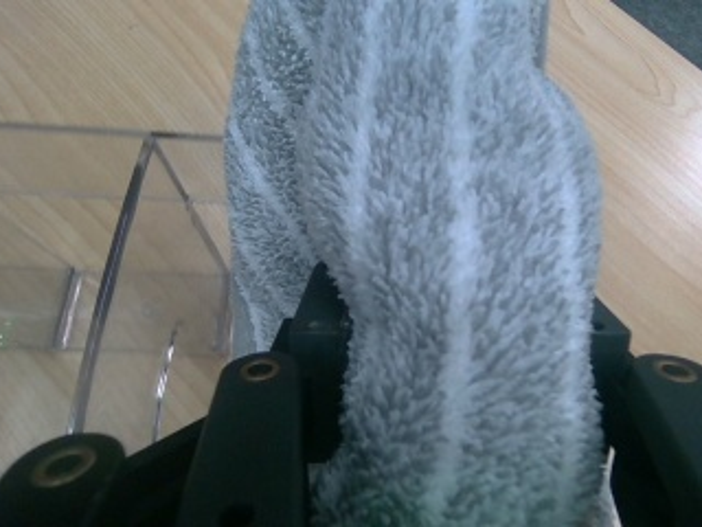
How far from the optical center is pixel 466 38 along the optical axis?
7.6 centimetres

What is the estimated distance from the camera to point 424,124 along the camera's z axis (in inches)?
3.00

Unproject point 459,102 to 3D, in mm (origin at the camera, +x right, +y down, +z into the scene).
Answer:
(18, -26, 76)

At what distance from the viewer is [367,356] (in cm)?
7.6

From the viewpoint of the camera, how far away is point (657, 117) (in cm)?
31.2

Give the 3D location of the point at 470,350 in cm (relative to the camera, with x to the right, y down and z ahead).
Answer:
(1.8, 1.3, 7.0)

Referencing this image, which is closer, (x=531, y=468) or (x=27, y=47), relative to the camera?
(x=531, y=468)

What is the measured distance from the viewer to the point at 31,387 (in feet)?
0.790

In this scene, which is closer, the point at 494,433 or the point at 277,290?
the point at 494,433

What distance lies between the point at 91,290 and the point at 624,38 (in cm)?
39.0

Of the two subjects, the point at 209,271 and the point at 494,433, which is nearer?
the point at 494,433

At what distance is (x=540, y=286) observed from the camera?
71 millimetres

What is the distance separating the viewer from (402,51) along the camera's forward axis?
78 millimetres

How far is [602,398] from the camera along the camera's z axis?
2.86 inches

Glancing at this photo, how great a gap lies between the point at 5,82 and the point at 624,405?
361mm

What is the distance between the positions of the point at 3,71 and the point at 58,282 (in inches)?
5.66

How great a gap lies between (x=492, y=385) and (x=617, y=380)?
0.021 m
